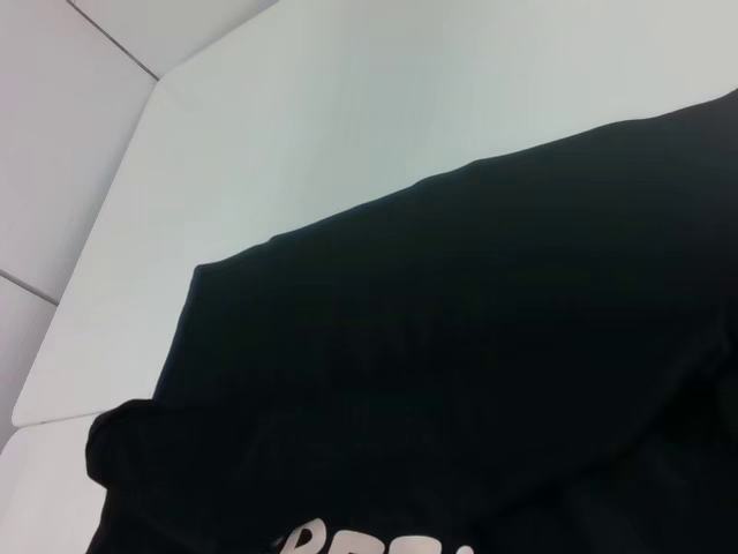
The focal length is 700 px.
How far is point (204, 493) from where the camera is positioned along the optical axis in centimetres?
54.2

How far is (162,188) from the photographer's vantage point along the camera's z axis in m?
0.92

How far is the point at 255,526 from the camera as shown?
0.49m

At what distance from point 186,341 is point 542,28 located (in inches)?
16.75

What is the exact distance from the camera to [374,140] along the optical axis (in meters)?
0.65

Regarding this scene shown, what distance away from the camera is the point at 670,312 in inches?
14.85

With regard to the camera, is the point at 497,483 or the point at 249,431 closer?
the point at 497,483

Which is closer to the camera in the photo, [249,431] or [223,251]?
[249,431]

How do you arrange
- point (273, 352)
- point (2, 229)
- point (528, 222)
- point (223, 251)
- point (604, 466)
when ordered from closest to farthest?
point (604, 466)
point (528, 222)
point (273, 352)
point (223, 251)
point (2, 229)

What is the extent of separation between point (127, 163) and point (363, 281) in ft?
2.10

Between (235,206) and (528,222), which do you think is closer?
(528,222)

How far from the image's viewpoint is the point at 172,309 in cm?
73.0

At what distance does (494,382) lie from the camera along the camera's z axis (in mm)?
426

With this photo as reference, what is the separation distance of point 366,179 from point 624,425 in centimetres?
34.1

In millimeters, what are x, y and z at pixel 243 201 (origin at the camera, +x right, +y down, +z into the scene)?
(-143, -84, 752)

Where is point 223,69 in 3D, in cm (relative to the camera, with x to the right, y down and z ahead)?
(-21.8, -29.8, 99.9)

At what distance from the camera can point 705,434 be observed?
1.101 ft

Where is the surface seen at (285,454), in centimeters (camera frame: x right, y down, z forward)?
(-6.6, 12.7, 50.9)

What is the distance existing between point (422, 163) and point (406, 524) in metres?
0.30

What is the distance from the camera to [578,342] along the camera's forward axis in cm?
40.3

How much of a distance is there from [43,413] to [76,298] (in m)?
0.17

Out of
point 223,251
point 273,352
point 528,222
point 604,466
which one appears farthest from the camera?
point 223,251

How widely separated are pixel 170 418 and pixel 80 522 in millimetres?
131
